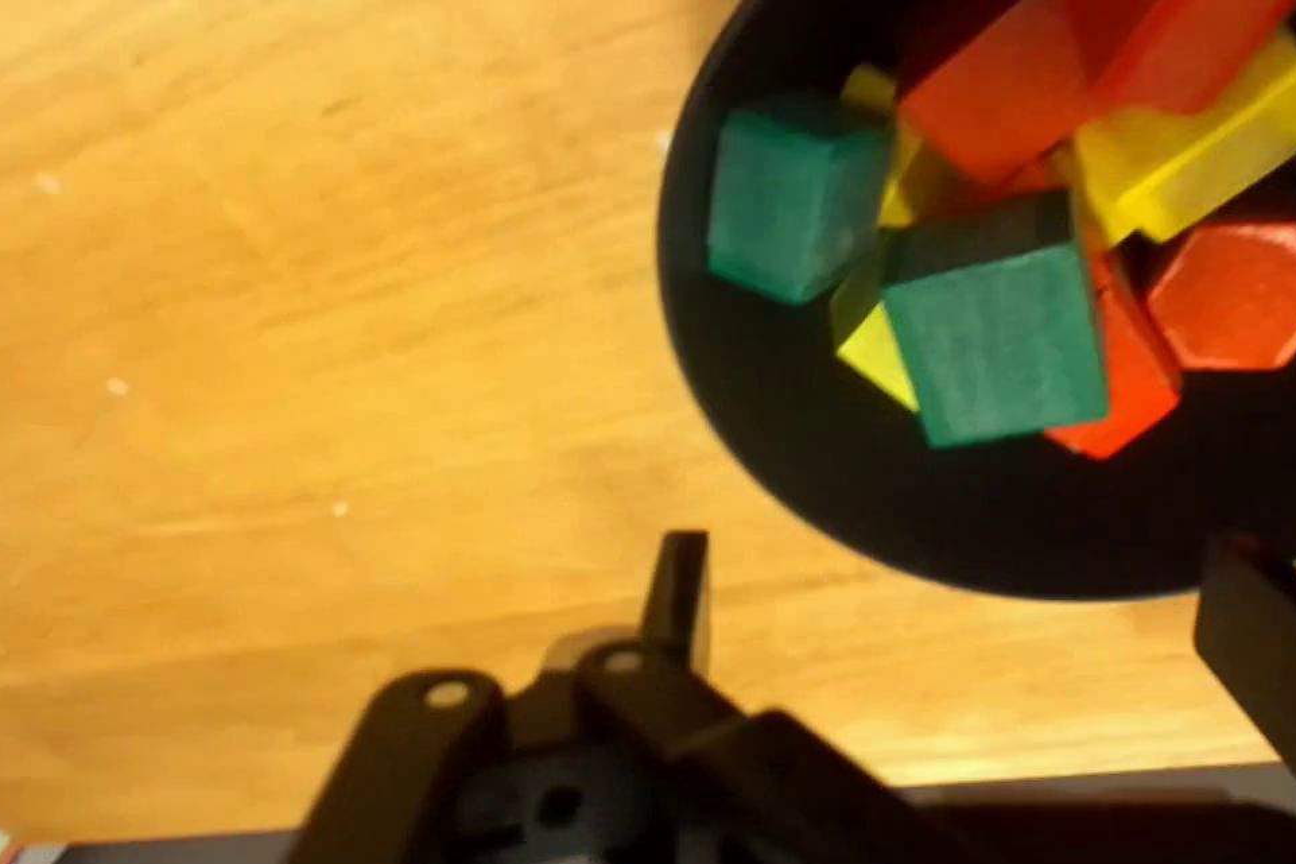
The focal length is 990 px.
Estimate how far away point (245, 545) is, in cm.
36.9
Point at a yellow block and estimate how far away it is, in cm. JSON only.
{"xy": [1171, 163], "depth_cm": 18.2}
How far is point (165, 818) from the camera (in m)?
0.554
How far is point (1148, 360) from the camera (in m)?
0.201
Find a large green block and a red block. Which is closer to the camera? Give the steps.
Large green block: at (806, 152), depth ≈ 17.1 cm
Red block: at (1244, 298), depth ≈ 20.0 cm
Depths: 17.1 < 20.0
Closer to the camera: large green block
